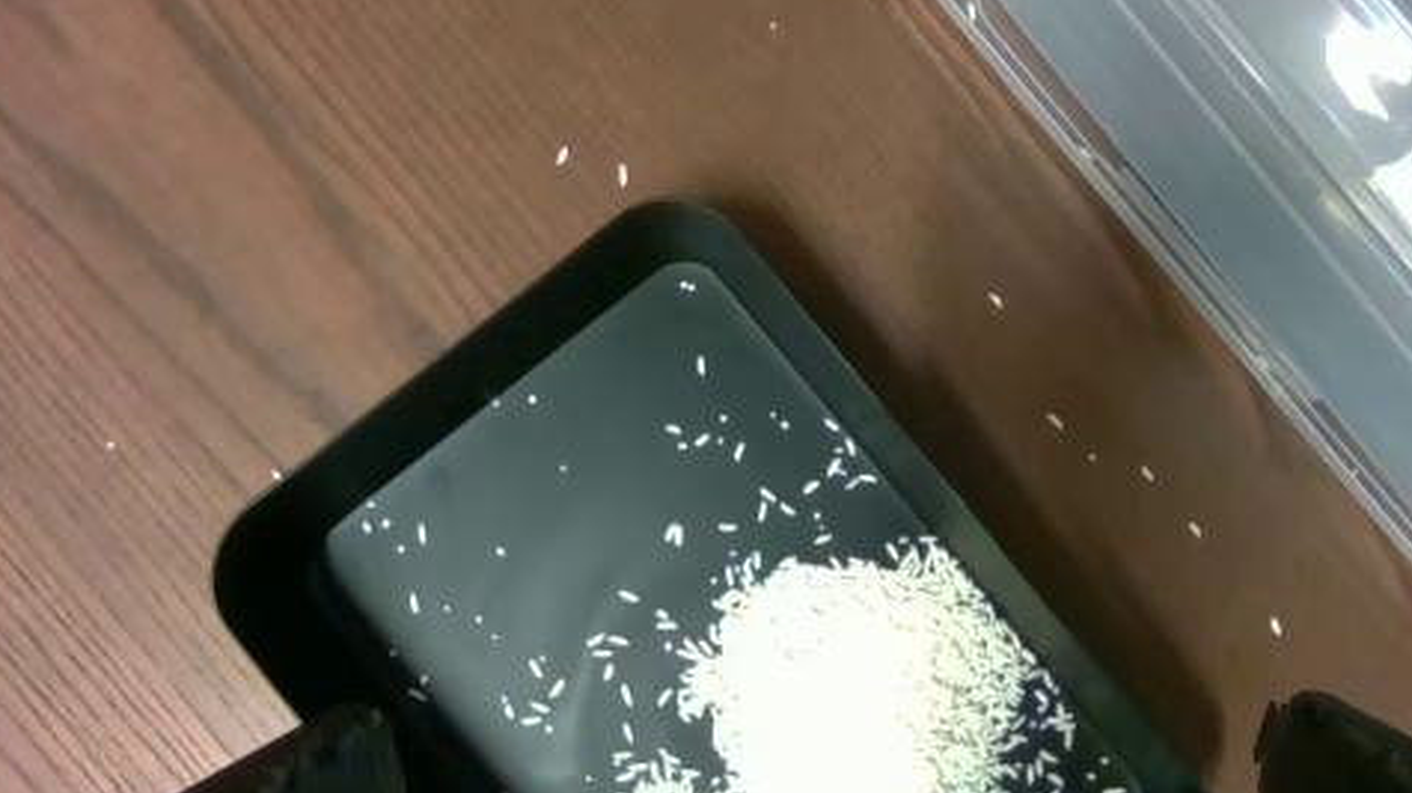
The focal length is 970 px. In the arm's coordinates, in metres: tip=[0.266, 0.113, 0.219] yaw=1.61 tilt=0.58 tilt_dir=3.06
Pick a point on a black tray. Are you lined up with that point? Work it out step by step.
Black tray: at (313, 610)
Where the gripper would land: (765, 588)
Gap right in the image ≈ -0.146 m
Gap up in the image ≈ -0.008 m
Image right, in the arm's axes = (cos(yaw), sin(yaw)) = (cos(1.61), sin(1.61)) = (-0.039, 0.999)
Image up, in the arm's axes = (-sin(yaw), cos(yaw)) = (-0.999, -0.039)
Move = gap right × image right + gap up × image up = -0.146 × (-0.039, 0.999) + (-0.008) × (-0.999, -0.039) = (0.014, -0.146) m
Target = tip + move = (0.266, 0.113) + (0.014, -0.146) = (0.280, -0.033) m
Length of the move = √(0.014² + (-0.146)²) = 0.147 m
Lined up (within 0.02 m)? 0.147 ≥ 0.02, so no
